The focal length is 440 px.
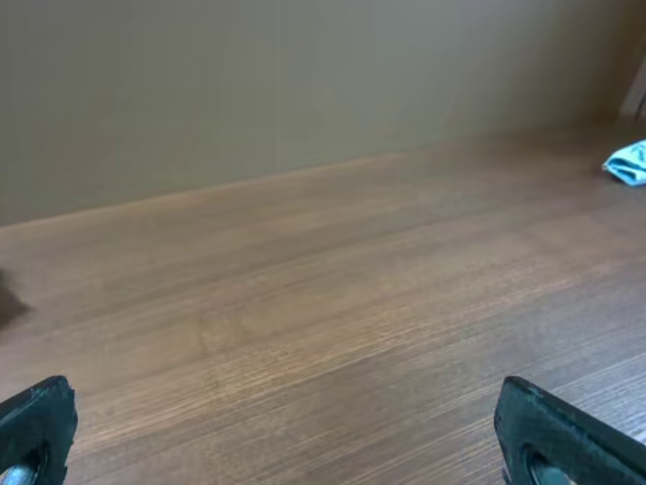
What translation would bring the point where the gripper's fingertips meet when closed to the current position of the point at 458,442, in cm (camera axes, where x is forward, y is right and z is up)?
(18.9, 9.4, -9.4)

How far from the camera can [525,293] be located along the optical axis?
1.375 feet

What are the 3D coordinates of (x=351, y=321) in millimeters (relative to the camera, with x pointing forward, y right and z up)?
(381, 24, -68)

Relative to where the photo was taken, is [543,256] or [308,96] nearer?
[543,256]

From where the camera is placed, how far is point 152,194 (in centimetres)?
58.3

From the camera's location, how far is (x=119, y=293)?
0.410m

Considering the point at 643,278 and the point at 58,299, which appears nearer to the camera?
the point at 58,299

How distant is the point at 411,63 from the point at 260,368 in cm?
52.5

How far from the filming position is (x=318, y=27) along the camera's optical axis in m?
0.575

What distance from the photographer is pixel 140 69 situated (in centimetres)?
50.3

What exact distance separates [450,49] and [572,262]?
39.0 centimetres

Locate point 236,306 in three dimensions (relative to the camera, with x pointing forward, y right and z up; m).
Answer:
(0.395, -0.080, -0.058)

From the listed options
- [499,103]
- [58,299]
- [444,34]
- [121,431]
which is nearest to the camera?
[121,431]

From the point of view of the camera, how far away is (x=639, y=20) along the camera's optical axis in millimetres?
837

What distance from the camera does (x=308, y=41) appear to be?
1.897ft

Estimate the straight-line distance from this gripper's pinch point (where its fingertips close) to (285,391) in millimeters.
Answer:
233

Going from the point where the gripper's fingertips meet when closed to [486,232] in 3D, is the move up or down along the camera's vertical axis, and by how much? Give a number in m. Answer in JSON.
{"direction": "up", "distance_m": 0.046}

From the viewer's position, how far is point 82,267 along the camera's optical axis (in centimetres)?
44.4

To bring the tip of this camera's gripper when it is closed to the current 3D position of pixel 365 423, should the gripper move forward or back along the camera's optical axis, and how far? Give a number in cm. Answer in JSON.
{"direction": "forward", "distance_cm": 19.9}

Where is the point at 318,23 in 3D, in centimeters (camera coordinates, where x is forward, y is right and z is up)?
(57.3, -0.7, 28.7)

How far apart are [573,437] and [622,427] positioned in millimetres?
286

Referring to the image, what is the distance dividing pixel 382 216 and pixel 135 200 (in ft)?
1.085

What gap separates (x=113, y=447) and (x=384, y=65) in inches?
23.14

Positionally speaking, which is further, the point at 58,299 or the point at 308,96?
the point at 308,96

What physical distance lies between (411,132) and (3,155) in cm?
57.9

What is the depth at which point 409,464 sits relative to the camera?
0.270m

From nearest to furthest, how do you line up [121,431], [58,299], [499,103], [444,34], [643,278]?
[121,431], [58,299], [643,278], [444,34], [499,103]
